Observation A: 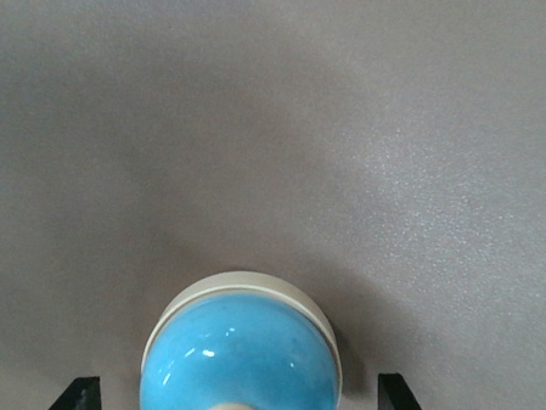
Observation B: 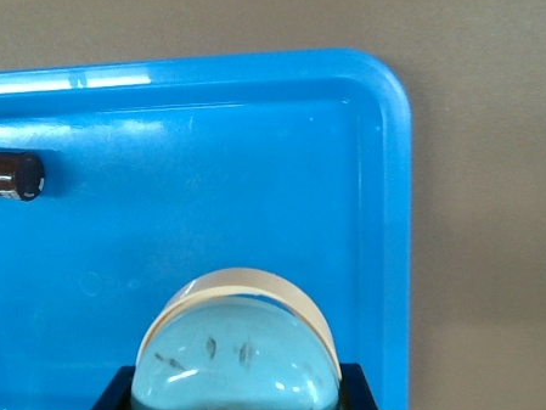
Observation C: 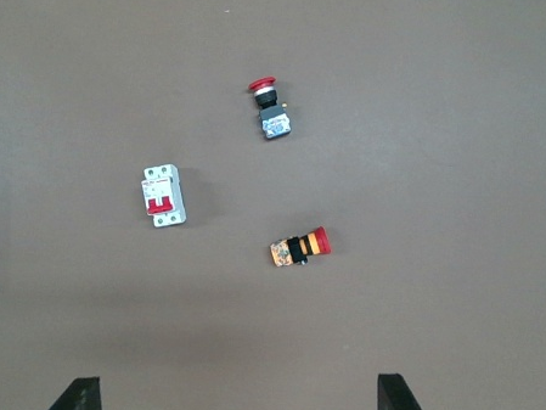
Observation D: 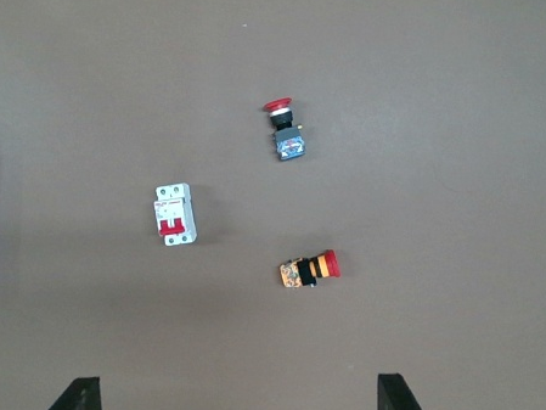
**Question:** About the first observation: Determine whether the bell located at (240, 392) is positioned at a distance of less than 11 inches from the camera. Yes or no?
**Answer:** Yes.

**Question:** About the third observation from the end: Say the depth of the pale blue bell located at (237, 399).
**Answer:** Approximately 4.4 inches.

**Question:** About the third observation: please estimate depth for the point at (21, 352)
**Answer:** Approximately 26.0 inches.

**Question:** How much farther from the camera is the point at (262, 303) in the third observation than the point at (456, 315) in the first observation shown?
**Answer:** 19.7 inches.

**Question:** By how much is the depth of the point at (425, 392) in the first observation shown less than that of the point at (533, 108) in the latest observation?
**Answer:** 18.8 inches.

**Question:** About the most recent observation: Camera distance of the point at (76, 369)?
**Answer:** Approximately 26.4 inches.

